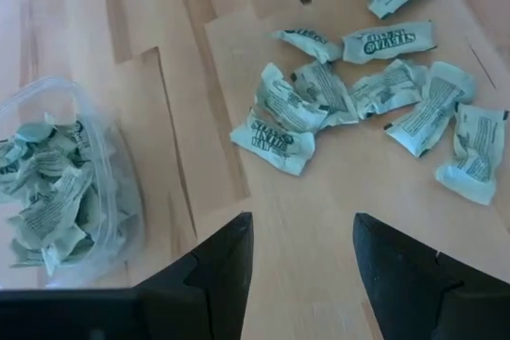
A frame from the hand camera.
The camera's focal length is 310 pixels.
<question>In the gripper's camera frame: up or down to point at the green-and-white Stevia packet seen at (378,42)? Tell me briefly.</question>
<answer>Up.</answer>
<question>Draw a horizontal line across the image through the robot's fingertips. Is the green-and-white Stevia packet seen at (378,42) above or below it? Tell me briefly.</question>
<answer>The green-and-white Stevia packet seen at (378,42) appears above the robot's fingertips in the image.</answer>
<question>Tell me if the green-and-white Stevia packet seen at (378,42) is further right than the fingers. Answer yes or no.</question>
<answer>Yes.</answer>
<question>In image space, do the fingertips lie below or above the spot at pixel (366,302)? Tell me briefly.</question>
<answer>The fingertips appear above the spot at pixel (366,302) in the image.</answer>
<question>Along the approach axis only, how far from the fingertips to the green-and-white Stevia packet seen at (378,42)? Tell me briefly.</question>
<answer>Approx. 4.9 inches.</answer>
